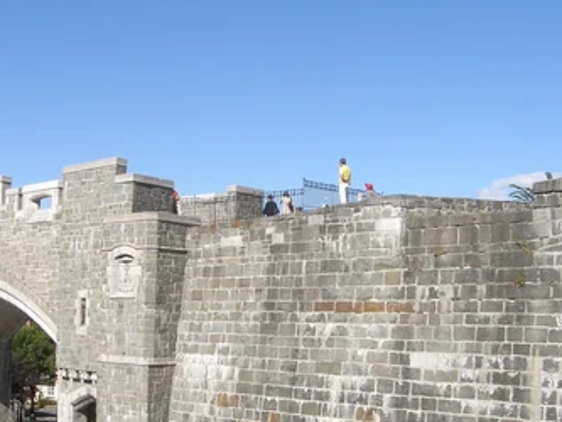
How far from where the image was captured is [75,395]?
78.4 feet

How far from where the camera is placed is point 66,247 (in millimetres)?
24518

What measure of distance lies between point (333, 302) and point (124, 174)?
6.56m

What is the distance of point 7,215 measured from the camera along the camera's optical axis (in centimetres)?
2765

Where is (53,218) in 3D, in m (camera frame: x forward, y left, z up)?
(25.68, 5.51, -0.19)

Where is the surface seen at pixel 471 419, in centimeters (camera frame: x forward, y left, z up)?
(1581, -288, -315)

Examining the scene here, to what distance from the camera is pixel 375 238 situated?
707 inches

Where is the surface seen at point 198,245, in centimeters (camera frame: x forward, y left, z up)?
(2204, 172, -72)

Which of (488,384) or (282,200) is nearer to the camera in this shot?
(488,384)

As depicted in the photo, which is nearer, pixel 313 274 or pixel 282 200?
pixel 313 274

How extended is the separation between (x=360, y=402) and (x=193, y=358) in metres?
4.90

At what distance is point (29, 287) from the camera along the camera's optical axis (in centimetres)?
2668

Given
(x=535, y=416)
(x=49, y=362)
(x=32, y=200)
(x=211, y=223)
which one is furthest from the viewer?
(x=49, y=362)

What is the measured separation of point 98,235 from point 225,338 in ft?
14.0

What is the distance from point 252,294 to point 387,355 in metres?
3.89

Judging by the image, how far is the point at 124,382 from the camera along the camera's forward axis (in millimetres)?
22175

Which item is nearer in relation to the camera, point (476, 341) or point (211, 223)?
point (476, 341)

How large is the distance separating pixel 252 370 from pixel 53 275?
759 cm

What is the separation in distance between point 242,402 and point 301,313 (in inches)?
91.6

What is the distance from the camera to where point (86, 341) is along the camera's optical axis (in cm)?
2361

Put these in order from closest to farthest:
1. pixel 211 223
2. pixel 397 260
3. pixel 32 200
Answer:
pixel 397 260, pixel 211 223, pixel 32 200

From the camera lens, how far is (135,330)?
2199 cm

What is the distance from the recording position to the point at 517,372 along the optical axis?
1524 cm
